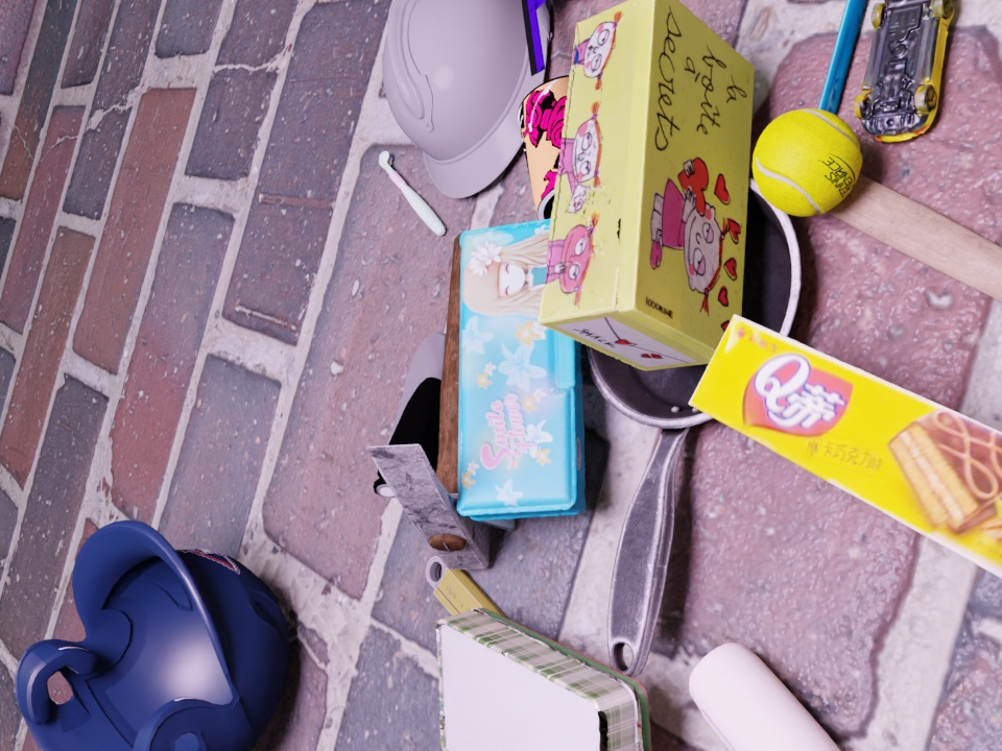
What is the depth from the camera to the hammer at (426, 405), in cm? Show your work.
Opposite edges: (454, 246), (490, 564)
True size across the line of sight ≈ 26.1 cm
Size in pixels = √((490 - 454)² + (564 - 246)²) = 320 px
Focal length ≈ 960 px
Distance from the camera = focal length × true size / size in pixels = 960 × 26.1 / 320 = 78.3 cm
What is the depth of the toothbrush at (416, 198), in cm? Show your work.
Opposite edges: (379, 153), (443, 236)
True size across the line of sight ≈ 10.7 cm
Size in pixels = √((443 - 379)² + (236 - 153)²) = 105 px
Distance from the camera = focal length × true size / size in pixels = 960 × 10.7 / 105 = 97.8 cm
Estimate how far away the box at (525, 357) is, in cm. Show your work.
Opposite edges: (521, 223), (521, 518)
True size across the line of sight ≈ 23.6 cm
Size in pixels = 518 - 223 = 295 px
Distance from the camera = focal length × true size / size in pixels = 960 × 23.6 / 295 = 76.8 cm
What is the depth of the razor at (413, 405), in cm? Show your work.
Opposite edges: (439, 333), (391, 497)
True size across the line of sight ≈ 15.6 cm
Size in pixels = √((439 - 391)² + (497 - 333)²) = 171 px
Distance from the camera = focal length × true size / size in pixels = 960 × 15.6 / 171 = 87.6 cm
